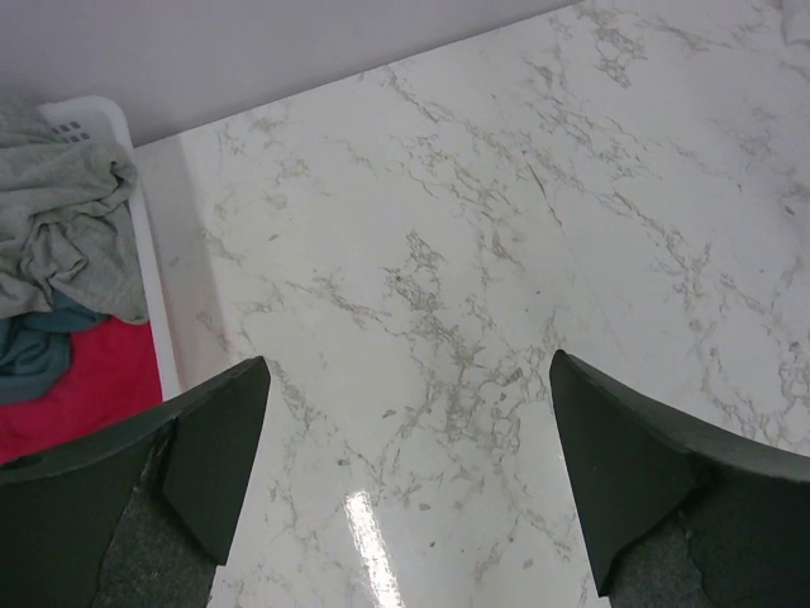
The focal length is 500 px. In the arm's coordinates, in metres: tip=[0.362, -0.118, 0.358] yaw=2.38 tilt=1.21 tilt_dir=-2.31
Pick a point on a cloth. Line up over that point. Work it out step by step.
Cloth: at (66, 222)
Spot straight below the gripper: (428, 443)
Error right in the image: about -0.300 m
Error up in the image: about 0.170 m
Image right, in the arm's axes = (cos(yaw), sin(yaw)) = (cos(2.38), sin(2.38)) = (-0.724, 0.690)
Image up, in the arm's axes = (-sin(yaw), cos(yaw)) = (-0.690, -0.724)
Move = error right * image right + error up * image up = -0.300 * (-0.724, 0.690) + 0.170 * (-0.690, -0.724) = (0.100, -0.330) m
Target = tip + move = (0.362, -0.118) + (0.100, -0.330) = (0.462, -0.448) m
Length of the move = sqrt(0.100^2 + (-0.330)^2) = 0.345 m
Already lined up (within 0.02 m)? 0.345 >= 0.02, so no
